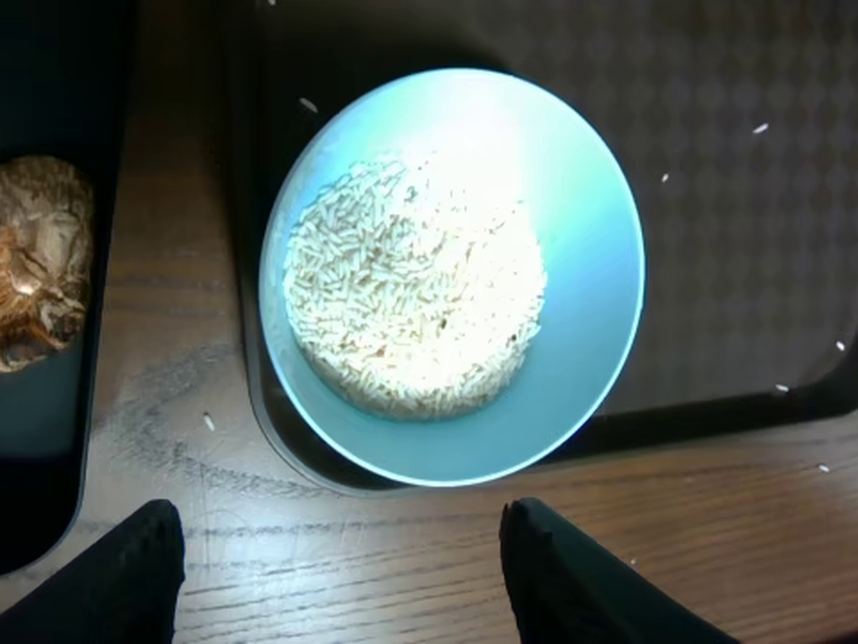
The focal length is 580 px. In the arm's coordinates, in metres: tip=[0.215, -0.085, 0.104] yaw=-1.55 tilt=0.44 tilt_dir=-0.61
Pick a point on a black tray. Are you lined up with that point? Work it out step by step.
Black tray: pixel (774, 204)
Going straight down, the gripper lands at: (257, 387)
Gap right in the picture ≈ 0.222 m
Gap up in the picture ≈ 0.069 m
Picture right, in the arm's axes = (cos(yaw), sin(yaw)) = (cos(-1.55), sin(-1.55)) = (0.021, -1.000)
Picture up, in the arm's axes = (-sin(yaw), cos(yaw)) = (1.000, 0.021)
Move = gap right * picture right + gap up * picture up = 0.222 * (0.021, -1.000) + 0.069 * (1.000, 0.021) = (0.074, -0.221) m
New position = tip + move = (0.215, -0.085) + (0.074, -0.221) = (0.289, -0.306) m
Length of the move = sqrt(0.074^2 + (-0.221)^2) = 0.233 m
Lined up (within 0.02 m)? 0.233 >= 0.02, so no
